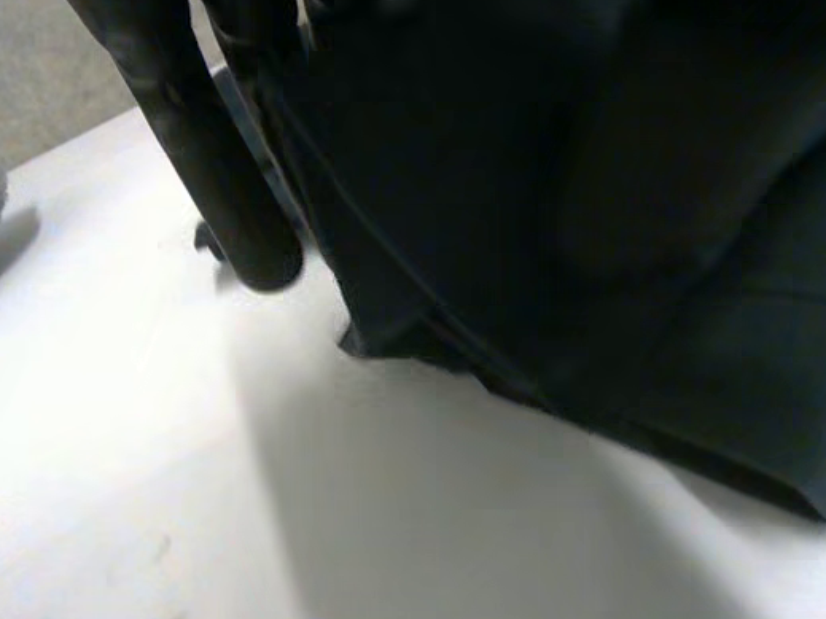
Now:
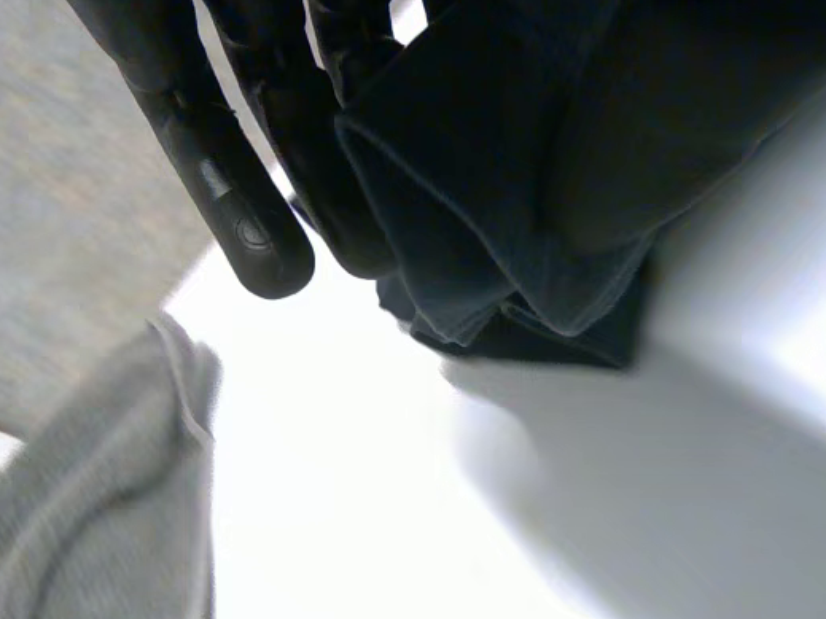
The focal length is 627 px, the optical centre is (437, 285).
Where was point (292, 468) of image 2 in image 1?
[40, 375]
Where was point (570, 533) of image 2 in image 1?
[324, 584]
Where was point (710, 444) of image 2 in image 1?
[564, 524]
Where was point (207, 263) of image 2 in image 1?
[93, 134]
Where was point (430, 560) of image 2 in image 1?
[129, 554]
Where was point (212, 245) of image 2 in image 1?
[109, 119]
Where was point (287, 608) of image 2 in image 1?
out of view
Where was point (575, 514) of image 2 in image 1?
[342, 559]
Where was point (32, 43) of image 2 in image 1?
out of view
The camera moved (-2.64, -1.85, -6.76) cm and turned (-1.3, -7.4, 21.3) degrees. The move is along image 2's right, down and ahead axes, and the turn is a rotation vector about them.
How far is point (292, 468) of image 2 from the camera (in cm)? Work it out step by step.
In image 1: (40, 375)
Lens distortion: small
Corrected for the turn = (40, 375) rotated by (1.3, 7.4, -21.3) degrees = (197, 470)
Shift in x = 197 - 292 = -95 px
Pixels from centre = 197 - 437 = -240 px
Depth = (focal length * move right - pixels from centre * move ahead) / shift = (627 * (-2.64) - (-240) * (-6.76)) / (-95) = (-1655.28 - 1622.4) / (-95) = -3277.68 / (-95) = 34.5 cm
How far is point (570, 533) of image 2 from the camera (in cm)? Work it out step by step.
In image 1: (324, 584)
Lens distortion: small
Corrected for the turn = (324, 584) rotated by (1.3, 7.4, -21.3) degrees = (517, 572)
Shift in x = 517 - 570 = -53 px
Pixels from centre = 517 - 437 = 80 px
Depth = (focal length * move right - pixels from centre * move ahead) / shift = (627 * (-2.64) - 80 * (-6.76)) / (-53) = (-1655.28 - (-540.8)) / (-53) = -1114.48 / (-53) = 21.0 cm
